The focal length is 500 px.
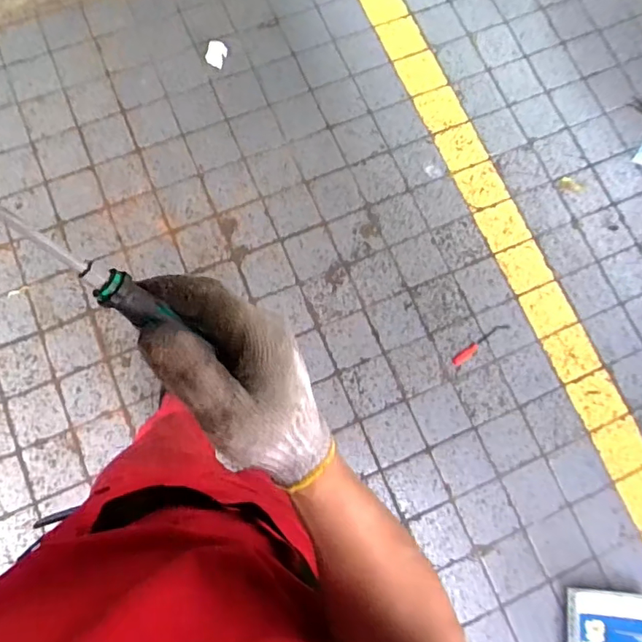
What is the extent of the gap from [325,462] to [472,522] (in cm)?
132.9

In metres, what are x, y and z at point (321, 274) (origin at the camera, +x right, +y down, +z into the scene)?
(0.001, -0.147, 1.577)

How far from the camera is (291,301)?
1549 millimetres

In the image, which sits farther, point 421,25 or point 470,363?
point 421,25

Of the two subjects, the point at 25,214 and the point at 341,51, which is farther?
the point at 341,51

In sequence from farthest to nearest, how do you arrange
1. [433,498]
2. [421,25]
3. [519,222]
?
[421,25] → [519,222] → [433,498]

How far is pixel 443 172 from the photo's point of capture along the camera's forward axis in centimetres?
160.8

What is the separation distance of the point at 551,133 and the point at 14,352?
1.83 meters

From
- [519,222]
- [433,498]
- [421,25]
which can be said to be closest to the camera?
[433,498]

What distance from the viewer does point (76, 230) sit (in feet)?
5.12

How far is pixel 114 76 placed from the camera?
5.535ft

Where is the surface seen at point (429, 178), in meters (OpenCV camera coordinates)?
(0.354, -0.467, 1.624)

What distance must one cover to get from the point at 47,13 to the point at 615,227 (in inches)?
80.39

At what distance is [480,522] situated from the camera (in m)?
1.48

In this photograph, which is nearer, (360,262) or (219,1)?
(360,262)

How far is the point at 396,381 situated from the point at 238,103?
106.3 cm

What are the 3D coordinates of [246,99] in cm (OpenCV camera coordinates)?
(-25.1, -75.0, 168.1)

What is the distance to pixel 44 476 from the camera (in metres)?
1.41

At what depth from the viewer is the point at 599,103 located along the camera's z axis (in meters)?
1.67

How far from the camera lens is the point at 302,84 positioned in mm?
1704

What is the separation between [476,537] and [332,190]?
115.9 centimetres

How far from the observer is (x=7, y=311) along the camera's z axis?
4.916ft

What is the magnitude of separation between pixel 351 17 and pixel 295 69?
28.6cm
